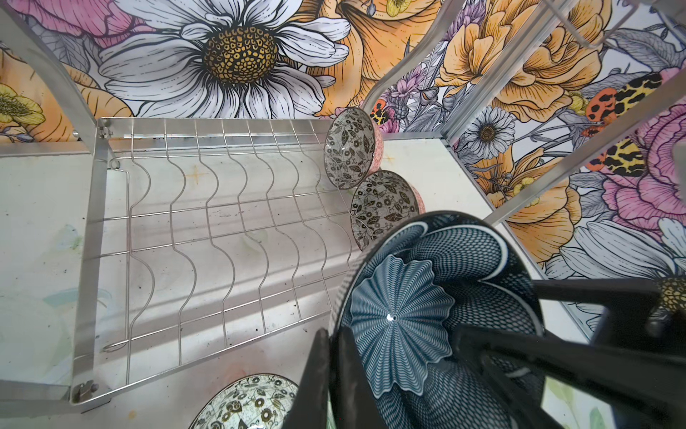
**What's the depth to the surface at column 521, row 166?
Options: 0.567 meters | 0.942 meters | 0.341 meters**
0.567 meters

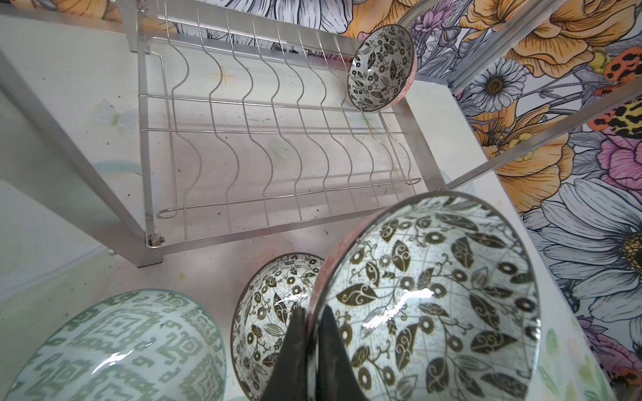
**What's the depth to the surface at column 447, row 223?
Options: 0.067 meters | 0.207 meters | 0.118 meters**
0.118 meters

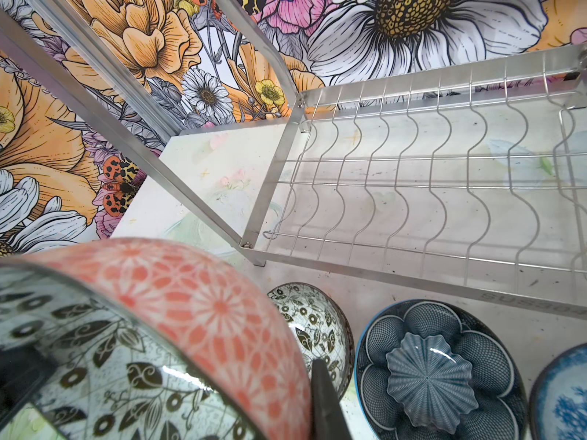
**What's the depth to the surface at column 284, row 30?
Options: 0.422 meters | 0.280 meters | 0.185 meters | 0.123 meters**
0.422 meters

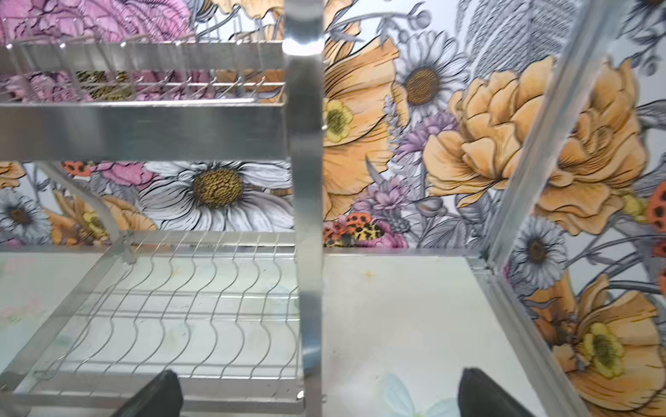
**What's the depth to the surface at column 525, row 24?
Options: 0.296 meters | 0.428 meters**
0.428 meters

